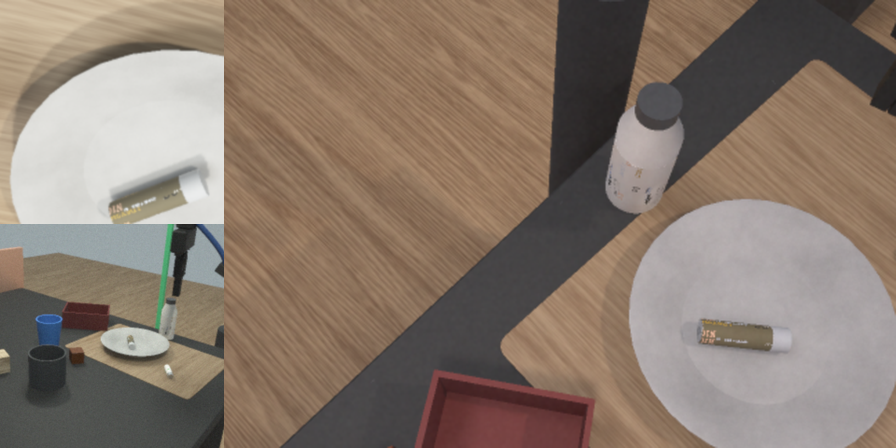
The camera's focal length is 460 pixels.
1. Tell me the distance from the camera to the plate at (156, 143). Measure in cm.
roughly 29.2 cm
2. Report the point-to-point distance between the plate at (156, 143) and the battery at (158, 199). Measure in cm.
roughly 3.6 cm
3. Along the viewing direction, how far away is the battery at (158, 199) in cm?
roughly 29.4 cm
4. How far is pixel (128, 96) from where the picture was taken in cm?
roughly 27.0 cm
5. Estimate depth: pixel (99, 15). Measure in cm.
roughly 25.4 cm
6. Assess if pixel (84, 24) is at a larger distance from the camera than pixel (48, 183). Write 1 for yes and 0 for no.
0
7. is the camera less than 12 cm away from pixel (45, 132)
Write 1 for yes and 0 for no.
0
8. depth from camera for pixel (34, 121)
Measure in cm.
roughly 26.4 cm
